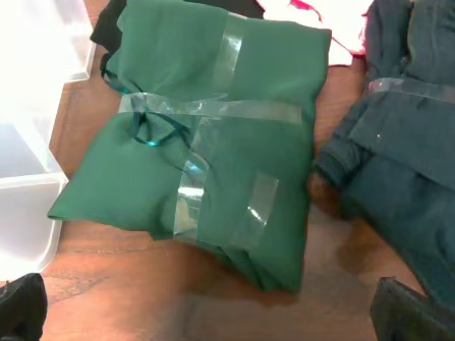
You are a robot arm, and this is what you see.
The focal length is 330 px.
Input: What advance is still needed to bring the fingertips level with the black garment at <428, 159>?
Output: 92 millimetres.
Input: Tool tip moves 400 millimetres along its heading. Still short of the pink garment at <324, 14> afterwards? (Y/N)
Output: N.
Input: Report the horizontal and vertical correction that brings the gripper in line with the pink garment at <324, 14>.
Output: 96 millimetres to the right and 85 millimetres up.
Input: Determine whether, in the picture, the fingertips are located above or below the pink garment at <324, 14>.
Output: Below.
